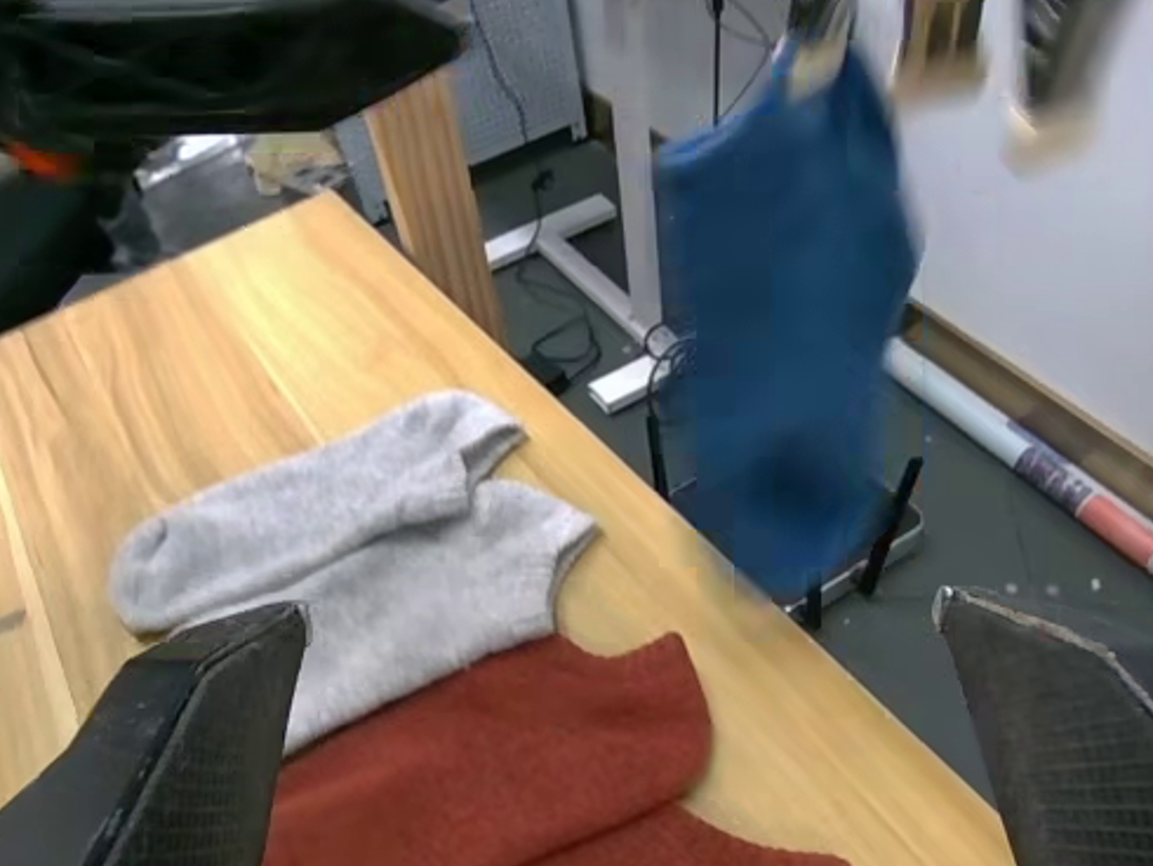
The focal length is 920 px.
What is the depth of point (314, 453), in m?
0.425
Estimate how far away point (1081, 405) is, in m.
1.147
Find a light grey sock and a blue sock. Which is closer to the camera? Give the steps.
Light grey sock: at (271, 528), depth ≈ 39.3 cm
Blue sock: at (810, 300), depth ≈ 27.1 cm
Comparison: 27.1 < 39.3
Closer to the camera: blue sock
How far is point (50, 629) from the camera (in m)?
0.387
